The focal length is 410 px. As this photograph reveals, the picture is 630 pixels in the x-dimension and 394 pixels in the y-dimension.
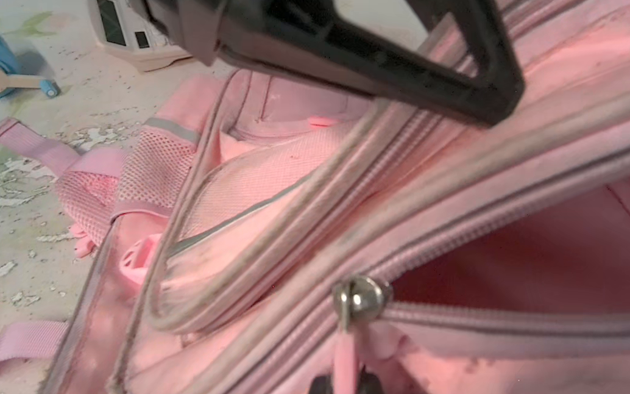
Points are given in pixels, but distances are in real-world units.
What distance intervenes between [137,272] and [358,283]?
0.172 meters

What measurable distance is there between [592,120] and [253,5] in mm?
78

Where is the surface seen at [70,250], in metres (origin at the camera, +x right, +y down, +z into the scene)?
(-0.188, 0.037, 0.335)

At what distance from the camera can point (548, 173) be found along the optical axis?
0.306 ft

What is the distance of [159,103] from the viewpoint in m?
0.430

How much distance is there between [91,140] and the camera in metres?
0.402

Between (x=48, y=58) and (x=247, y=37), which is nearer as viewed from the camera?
(x=247, y=37)

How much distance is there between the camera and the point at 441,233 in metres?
0.100

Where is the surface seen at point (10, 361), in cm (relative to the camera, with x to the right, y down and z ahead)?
(-19.8, 9.8, 29.1)

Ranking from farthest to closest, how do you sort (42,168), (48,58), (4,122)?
(48,58)
(4,122)
(42,168)

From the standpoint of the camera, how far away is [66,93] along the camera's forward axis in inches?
17.51

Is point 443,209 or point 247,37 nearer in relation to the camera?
point 247,37

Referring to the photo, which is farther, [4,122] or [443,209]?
[4,122]

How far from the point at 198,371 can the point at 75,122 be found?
368 mm

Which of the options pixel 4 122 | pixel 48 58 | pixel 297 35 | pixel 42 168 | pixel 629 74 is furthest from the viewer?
pixel 48 58

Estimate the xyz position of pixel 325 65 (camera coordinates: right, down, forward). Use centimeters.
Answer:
(0.3, -2.6, 8.4)

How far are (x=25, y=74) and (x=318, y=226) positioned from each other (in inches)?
19.28

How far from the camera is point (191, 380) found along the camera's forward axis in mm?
131

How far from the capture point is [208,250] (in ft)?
0.600

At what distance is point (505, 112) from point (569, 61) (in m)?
0.023

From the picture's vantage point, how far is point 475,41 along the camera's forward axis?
105mm

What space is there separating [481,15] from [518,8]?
0.016 m

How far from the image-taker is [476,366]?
0.101m
